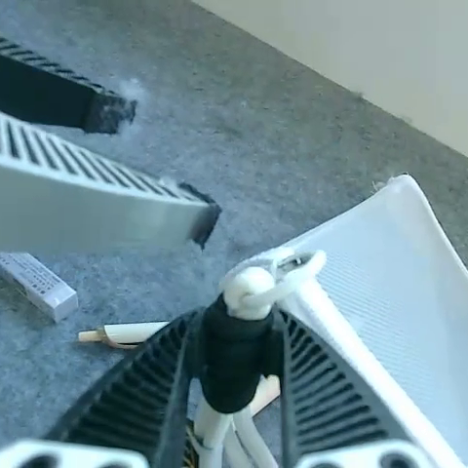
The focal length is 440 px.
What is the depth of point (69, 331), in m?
0.241
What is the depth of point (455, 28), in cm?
41.9
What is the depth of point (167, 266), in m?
0.284
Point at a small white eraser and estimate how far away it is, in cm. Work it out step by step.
Location: (35, 283)
Opposite edges: (25, 290), (44, 266)
Apparent span = √((44 - 25)² + (290 - 266)²) = 31 px
Actual span ≈ 1.6 cm
Depth = focal length · actual span / apparent span = 440 · 1.6 / 31 = 22.7 cm
